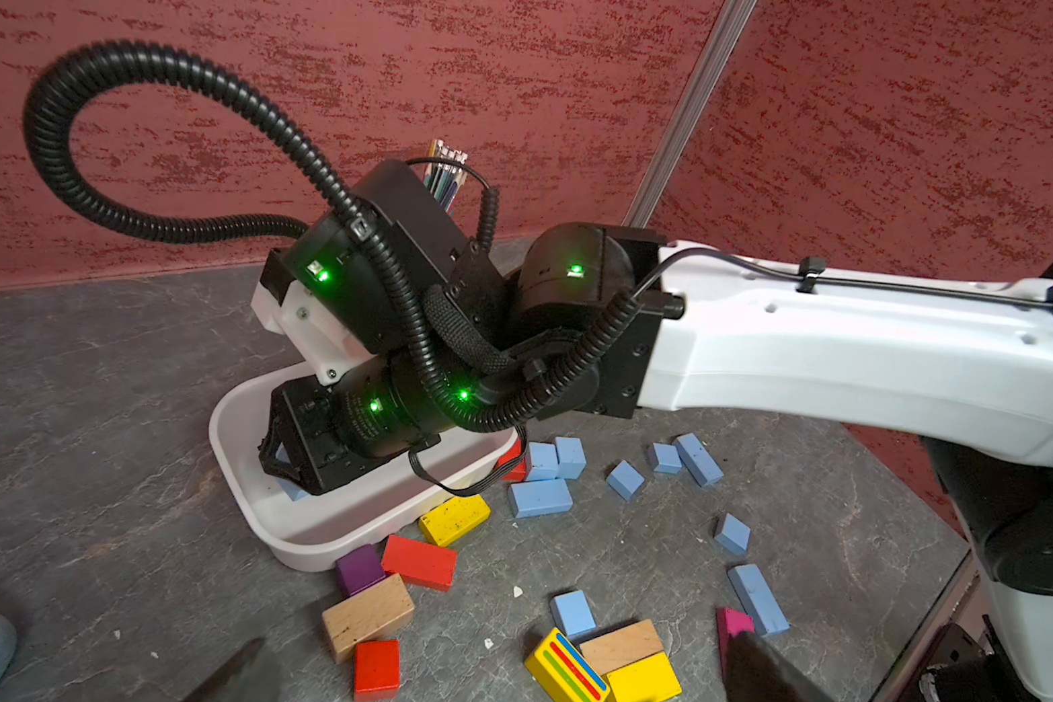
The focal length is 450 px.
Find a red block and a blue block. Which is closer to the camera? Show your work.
Red block: at (420, 561), depth ≈ 37.7 cm
Blue block: at (760, 606), depth ≈ 43.7 cm
Depths: 37.7 < 43.7
Closer: red block
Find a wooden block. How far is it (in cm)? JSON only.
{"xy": [366, 617], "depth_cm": 32.7}
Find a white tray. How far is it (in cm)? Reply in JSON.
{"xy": [317, 528], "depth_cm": 38.3}
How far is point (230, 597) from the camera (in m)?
0.34
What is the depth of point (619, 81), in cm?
69.2
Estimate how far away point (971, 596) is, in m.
0.54
